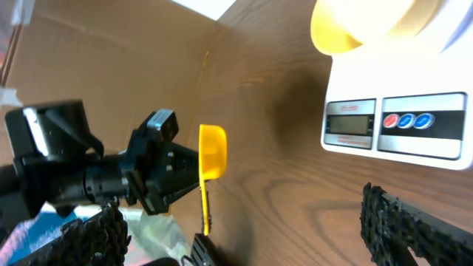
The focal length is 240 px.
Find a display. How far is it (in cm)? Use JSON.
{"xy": [350, 124], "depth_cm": 27.7}
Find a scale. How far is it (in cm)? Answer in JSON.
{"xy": [397, 111], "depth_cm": 23.1}
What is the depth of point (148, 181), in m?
0.265
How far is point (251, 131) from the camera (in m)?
0.513
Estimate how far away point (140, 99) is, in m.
0.888
